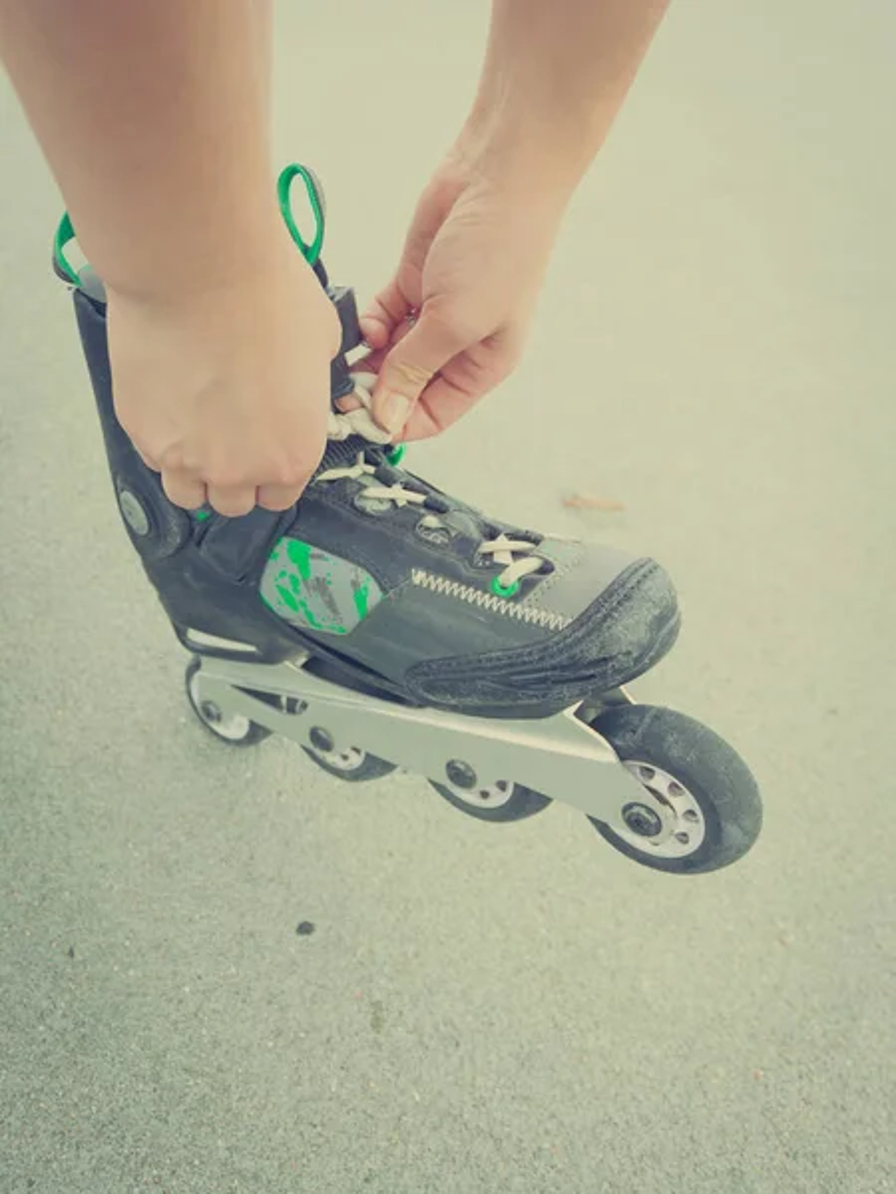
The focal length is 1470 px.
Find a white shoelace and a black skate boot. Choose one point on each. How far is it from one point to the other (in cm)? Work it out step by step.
White shoelace: at (405, 496), depth ≈ 66.9 cm
Black skate boot: at (427, 633), depth ≈ 64.8 cm
Offset in the image plane ≈ 6.3 cm
Depth offset = 66.9 - 64.8 = 2.1 cm
Total distance = sqrt(offset in the image plane^2 + depth offset^2) = sqrt(6.3^2 + 2.1^2) = 6.6 cm
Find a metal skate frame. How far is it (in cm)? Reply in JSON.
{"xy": [439, 735], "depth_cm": 67.5}
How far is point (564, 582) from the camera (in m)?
0.637
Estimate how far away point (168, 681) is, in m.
0.800
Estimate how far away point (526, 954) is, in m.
0.705
